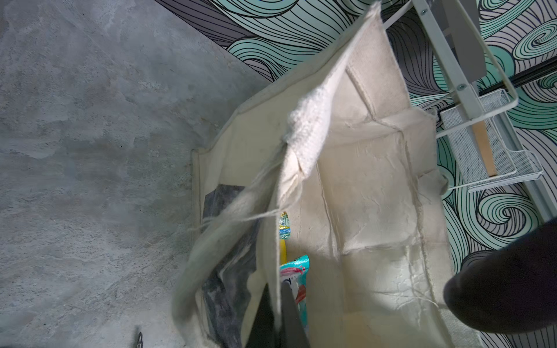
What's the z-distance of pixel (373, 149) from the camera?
That's 24.3 cm.
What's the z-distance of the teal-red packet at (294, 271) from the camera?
That's 26.4 cm.
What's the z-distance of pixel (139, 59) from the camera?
That's 32.8 cm.
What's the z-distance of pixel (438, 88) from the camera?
That's 65.6 cm.
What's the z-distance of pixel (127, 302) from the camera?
That's 22.9 cm.
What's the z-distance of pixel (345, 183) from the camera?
That's 29.3 cm.
